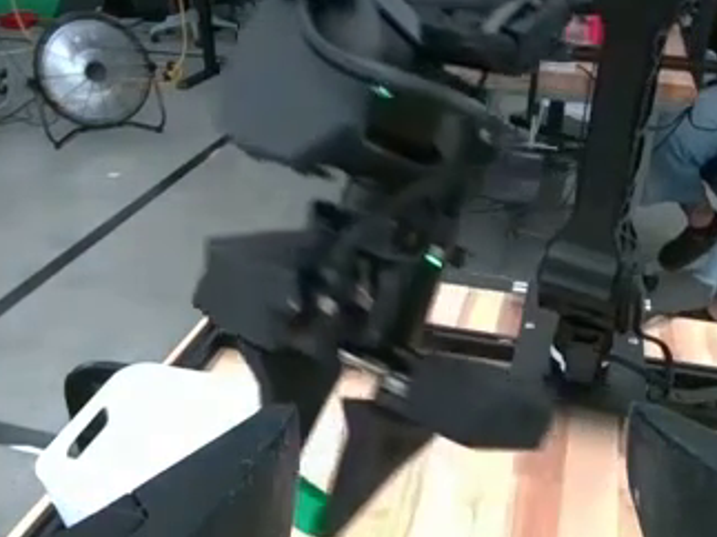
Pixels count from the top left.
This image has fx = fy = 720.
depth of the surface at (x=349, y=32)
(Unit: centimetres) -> 25.7 centimetres
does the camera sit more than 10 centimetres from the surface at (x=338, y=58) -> yes
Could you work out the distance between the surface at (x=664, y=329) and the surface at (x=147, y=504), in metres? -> 0.779 metres
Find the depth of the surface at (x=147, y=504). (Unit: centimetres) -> 7.2 centimetres
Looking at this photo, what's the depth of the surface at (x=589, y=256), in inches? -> 23.2 inches
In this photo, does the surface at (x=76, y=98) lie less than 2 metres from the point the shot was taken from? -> no
